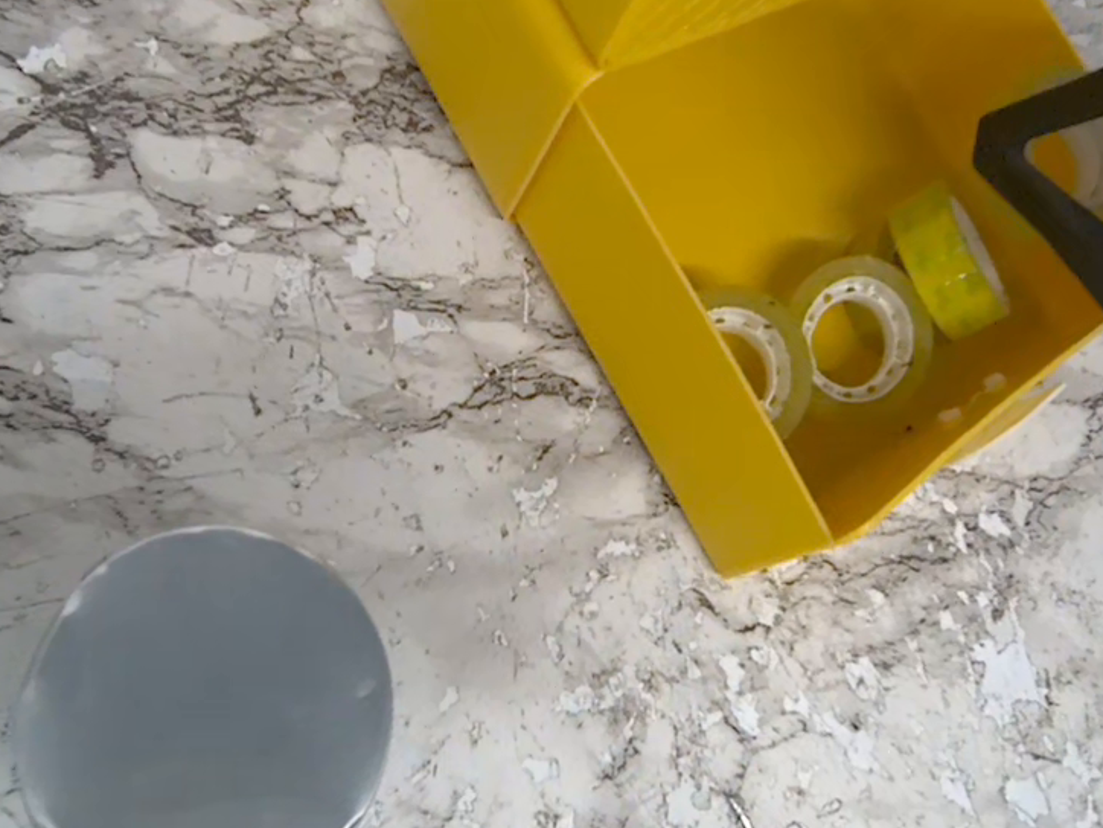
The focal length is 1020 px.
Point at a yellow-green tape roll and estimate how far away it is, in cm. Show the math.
Pixel: (934, 232)
Edges: (914, 195), (981, 329)
Size in the image = √((981 - 914)² + (329 - 195)²) = 150 px
Real size ≈ 4.3 cm
Distance = focal length × real size / size in the image = 1020 × 4.3 / 150 = 29.2 cm
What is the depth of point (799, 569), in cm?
31.8
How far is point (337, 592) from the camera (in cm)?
18.7
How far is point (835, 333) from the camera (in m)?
0.326
